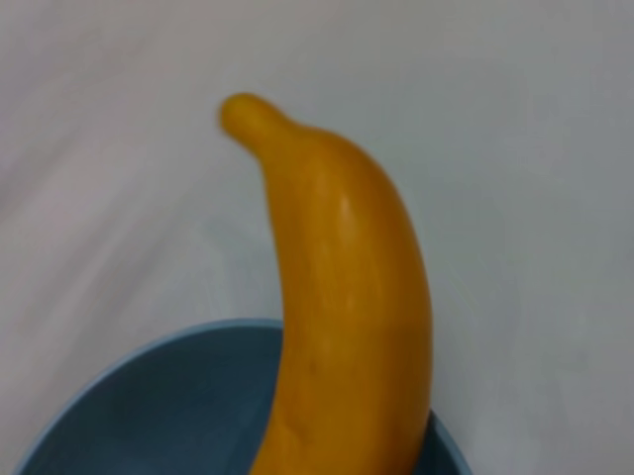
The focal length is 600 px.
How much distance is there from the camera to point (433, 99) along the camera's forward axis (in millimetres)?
309

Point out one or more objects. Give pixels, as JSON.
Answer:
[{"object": "banana", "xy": [346, 298]}, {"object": "bowl", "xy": [149, 417]}]

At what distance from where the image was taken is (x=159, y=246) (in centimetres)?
30.3

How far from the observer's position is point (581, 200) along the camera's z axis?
268 millimetres

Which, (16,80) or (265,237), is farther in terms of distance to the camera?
(16,80)

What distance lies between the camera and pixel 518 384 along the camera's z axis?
0.24 metres

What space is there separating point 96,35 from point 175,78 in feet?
0.25

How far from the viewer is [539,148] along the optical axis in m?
0.28

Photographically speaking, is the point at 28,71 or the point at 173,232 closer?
the point at 173,232

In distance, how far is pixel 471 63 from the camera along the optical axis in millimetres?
314

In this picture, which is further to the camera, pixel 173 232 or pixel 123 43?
pixel 123 43

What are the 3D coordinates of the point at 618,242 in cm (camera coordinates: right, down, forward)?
(12.5, 0.2, 25.7)

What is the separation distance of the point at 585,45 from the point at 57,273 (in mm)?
289

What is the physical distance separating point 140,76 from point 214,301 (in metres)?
0.16

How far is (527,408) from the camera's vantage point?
0.23 m

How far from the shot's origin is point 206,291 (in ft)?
0.94

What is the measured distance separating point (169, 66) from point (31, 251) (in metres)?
0.13

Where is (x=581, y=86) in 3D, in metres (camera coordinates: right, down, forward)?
(0.125, -0.074, 0.294)
